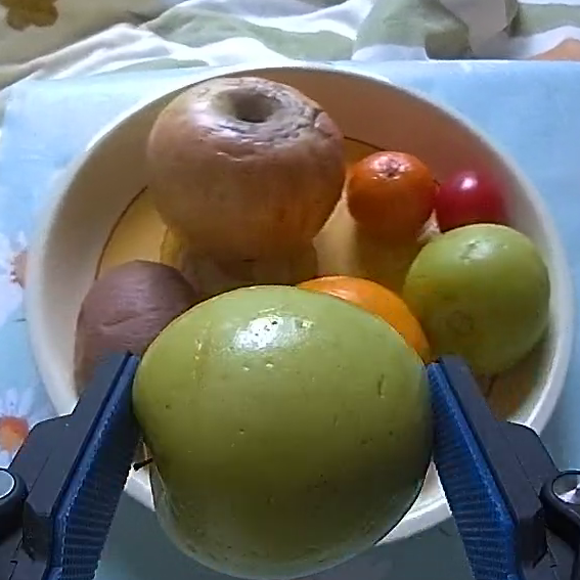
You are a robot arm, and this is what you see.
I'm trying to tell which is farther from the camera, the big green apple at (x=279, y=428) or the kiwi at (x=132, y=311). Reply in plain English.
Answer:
The farther one is the kiwi.
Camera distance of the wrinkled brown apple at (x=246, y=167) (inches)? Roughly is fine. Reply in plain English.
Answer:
It's roughly 8 inches from the lens.
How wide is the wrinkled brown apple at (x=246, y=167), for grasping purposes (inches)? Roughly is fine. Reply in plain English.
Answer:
Probably around 3 inches.
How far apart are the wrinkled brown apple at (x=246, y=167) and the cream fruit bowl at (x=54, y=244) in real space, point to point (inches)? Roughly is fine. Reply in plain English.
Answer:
I get 3 inches.
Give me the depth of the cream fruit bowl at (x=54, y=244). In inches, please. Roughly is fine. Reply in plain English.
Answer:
Estimated at 9 inches.
